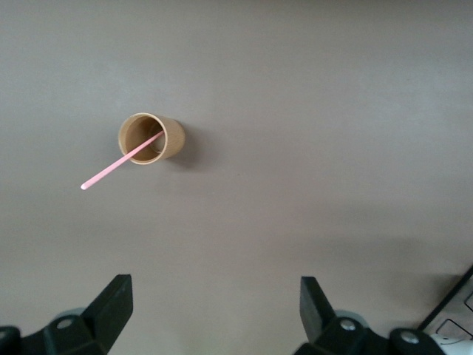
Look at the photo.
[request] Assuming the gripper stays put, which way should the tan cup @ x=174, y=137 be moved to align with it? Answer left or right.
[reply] Right.
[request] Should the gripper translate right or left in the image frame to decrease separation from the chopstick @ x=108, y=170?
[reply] Left.
